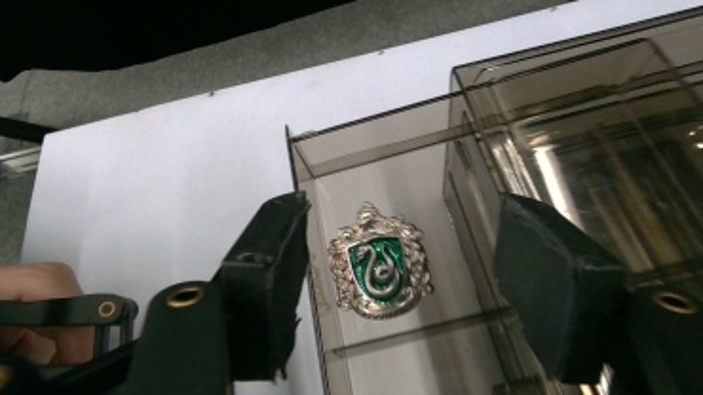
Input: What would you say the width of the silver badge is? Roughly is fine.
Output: Somewhere near 3 centimeters.
